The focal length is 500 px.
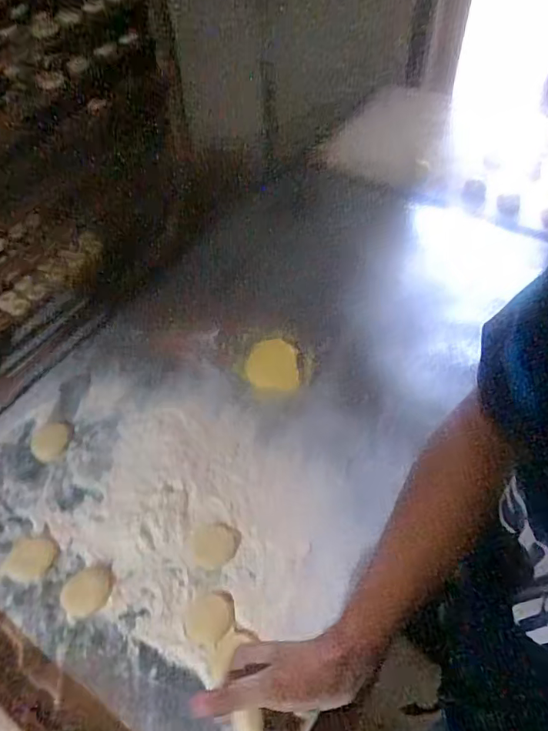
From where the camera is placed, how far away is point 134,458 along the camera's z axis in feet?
2.519

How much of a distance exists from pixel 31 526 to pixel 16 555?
41 millimetres

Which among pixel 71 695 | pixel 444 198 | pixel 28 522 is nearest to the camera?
pixel 71 695

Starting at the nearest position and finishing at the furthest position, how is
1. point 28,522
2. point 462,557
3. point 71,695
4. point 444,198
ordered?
1. point 462,557
2. point 71,695
3. point 28,522
4. point 444,198

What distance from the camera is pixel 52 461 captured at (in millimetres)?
792

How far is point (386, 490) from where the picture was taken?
2.326ft

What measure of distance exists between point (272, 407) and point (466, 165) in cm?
72.6

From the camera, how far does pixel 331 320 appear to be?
888 millimetres

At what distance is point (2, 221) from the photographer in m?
0.675

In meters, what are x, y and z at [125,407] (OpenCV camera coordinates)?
(-0.246, 0.070, 0.829)

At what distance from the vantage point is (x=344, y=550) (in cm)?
67.2

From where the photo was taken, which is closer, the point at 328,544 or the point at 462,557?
the point at 462,557

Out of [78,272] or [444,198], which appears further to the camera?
[444,198]

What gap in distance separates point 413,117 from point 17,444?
136.3cm

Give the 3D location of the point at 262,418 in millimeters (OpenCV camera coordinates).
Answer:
(-18, 85, 809)

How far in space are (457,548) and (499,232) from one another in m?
0.871

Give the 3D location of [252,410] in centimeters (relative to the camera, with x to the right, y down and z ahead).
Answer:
(-3.5, 7.4, 81.7)

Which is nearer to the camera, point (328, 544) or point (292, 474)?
point (328, 544)

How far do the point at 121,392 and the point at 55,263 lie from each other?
0.753ft

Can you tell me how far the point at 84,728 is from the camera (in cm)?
55.7

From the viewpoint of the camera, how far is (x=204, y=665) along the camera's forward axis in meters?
0.592

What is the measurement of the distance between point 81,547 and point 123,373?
0.958 feet

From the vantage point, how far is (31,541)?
70.8 cm
